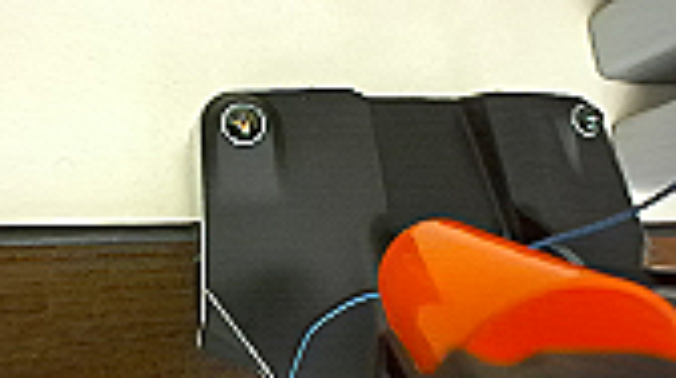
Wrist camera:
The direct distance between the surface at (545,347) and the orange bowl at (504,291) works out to 2.0cm.
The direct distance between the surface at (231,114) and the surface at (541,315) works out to 41.0cm.
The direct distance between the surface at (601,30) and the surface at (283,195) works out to 102.1cm.
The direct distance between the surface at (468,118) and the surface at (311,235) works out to 33.1cm.
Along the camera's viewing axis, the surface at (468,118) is 58.7cm out.
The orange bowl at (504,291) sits 11.6cm from the camera.
